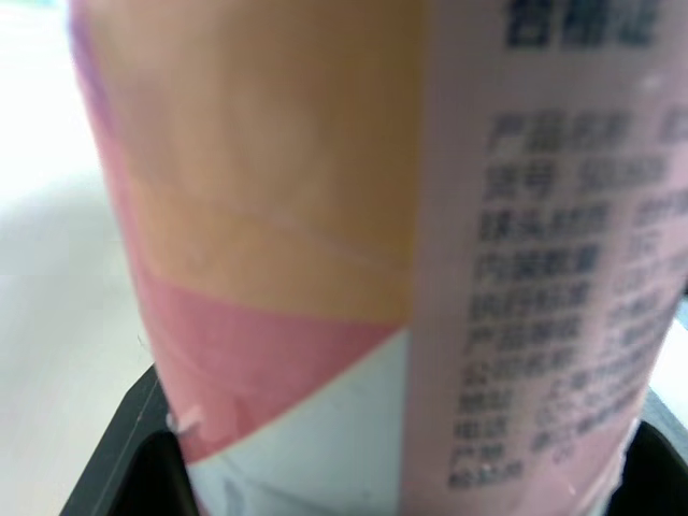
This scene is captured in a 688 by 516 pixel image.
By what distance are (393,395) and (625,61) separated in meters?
0.040

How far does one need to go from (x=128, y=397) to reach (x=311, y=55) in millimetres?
63

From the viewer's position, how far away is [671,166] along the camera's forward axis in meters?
0.042

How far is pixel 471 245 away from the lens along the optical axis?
4.4cm

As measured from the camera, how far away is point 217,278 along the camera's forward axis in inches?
2.10

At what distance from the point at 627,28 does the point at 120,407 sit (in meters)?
0.082

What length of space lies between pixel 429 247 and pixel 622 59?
2.4 cm

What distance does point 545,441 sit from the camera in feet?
0.164

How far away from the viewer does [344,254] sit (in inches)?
1.75

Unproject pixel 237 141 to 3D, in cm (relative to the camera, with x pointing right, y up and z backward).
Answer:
(-1.1, 1.2, -4.2)

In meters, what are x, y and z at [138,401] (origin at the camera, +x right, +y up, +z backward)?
(-0.034, -0.024, -0.068)

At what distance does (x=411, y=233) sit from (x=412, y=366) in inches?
0.60

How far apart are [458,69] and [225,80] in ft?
0.072

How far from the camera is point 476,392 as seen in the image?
0.159 feet

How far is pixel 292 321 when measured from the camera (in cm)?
4.9

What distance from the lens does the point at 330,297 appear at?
46mm

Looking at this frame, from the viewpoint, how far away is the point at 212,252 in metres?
0.052

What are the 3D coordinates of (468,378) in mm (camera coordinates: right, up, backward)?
(14, -14, -48)
